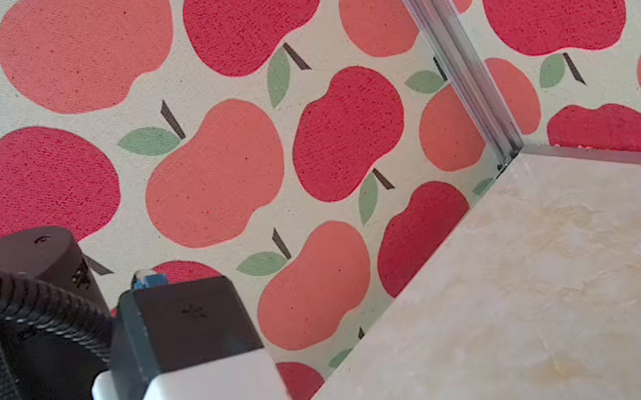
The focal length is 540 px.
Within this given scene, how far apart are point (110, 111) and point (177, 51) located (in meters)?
0.100

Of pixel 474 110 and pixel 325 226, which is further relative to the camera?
pixel 474 110

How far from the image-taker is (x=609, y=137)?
0.691 metres

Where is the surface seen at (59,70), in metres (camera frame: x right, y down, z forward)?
(-0.275, -0.127, 0.584)

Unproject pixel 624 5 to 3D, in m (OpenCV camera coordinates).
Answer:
(0.313, -0.186, 0.558)

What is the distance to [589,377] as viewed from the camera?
1.547 ft

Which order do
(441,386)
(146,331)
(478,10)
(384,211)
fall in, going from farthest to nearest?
(384,211), (478,10), (441,386), (146,331)

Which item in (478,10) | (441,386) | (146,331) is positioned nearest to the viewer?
(146,331)

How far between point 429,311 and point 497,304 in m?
0.093

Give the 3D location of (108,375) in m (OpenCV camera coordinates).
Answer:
(-0.058, 0.046, 0.147)

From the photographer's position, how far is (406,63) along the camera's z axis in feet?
2.541

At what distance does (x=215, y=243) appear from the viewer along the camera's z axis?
67.9 centimetres

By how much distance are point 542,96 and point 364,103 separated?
24.2 cm

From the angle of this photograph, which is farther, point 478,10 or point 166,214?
point 478,10

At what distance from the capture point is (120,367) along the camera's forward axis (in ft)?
0.449

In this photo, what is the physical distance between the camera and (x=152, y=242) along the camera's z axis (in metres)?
0.646

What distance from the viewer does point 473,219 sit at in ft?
2.453

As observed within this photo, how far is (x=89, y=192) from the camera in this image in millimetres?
611

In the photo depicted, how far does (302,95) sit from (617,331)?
1.452 ft

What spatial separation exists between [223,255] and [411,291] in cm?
25.3

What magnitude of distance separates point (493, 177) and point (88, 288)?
76.1 centimetres

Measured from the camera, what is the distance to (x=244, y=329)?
0.135 metres

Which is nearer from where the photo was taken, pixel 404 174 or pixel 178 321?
pixel 178 321
